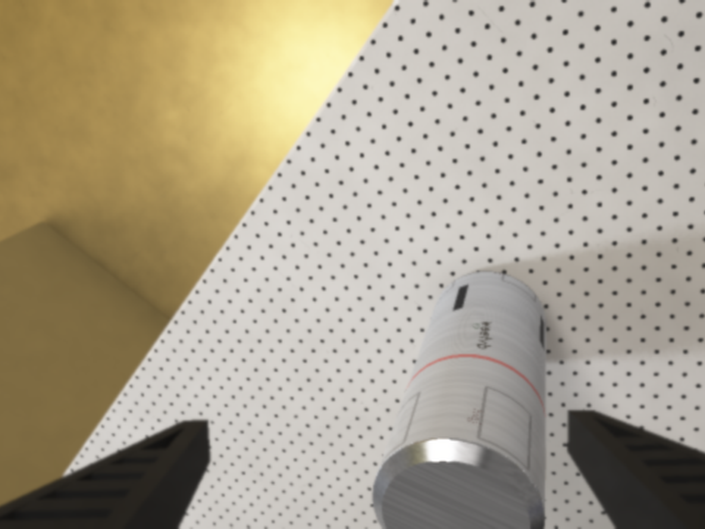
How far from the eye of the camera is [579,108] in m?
0.270

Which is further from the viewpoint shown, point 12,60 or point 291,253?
point 12,60

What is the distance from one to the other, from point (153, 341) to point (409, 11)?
1211 mm

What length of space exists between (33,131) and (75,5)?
28.2 cm

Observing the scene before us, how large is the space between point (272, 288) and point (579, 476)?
186mm

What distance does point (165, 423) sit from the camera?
402 mm

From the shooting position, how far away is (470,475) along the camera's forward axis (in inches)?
7.49

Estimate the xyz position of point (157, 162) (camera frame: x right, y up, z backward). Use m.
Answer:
(-0.382, 0.201, -1.302)

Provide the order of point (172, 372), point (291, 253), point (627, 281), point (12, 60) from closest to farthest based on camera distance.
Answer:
point (627, 281)
point (291, 253)
point (172, 372)
point (12, 60)

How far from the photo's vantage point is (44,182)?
1.394m

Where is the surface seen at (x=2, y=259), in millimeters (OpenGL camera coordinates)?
(-679, 10, -1290)

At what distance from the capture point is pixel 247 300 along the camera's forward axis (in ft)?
1.150

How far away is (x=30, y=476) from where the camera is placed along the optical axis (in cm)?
102.4

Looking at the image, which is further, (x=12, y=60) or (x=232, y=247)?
(x=12, y=60)

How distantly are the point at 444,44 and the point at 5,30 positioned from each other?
1279mm

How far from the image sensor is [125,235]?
1.391 metres

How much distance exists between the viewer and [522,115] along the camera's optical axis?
0.908 feet
